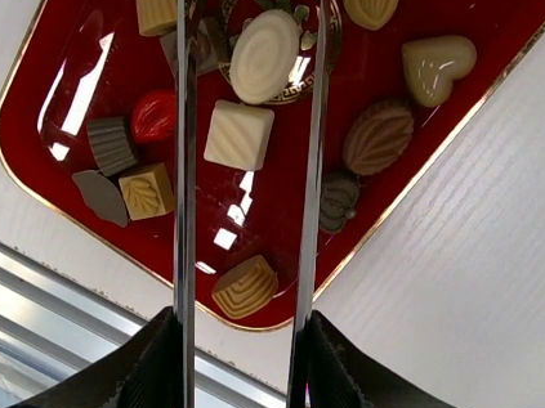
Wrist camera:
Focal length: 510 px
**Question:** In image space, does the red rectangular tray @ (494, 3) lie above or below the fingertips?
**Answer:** above

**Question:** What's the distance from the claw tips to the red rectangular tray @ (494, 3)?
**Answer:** 6.3 in

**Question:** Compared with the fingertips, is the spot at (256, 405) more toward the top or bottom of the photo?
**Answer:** bottom

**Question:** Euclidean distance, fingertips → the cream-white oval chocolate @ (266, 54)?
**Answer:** 4.5 in

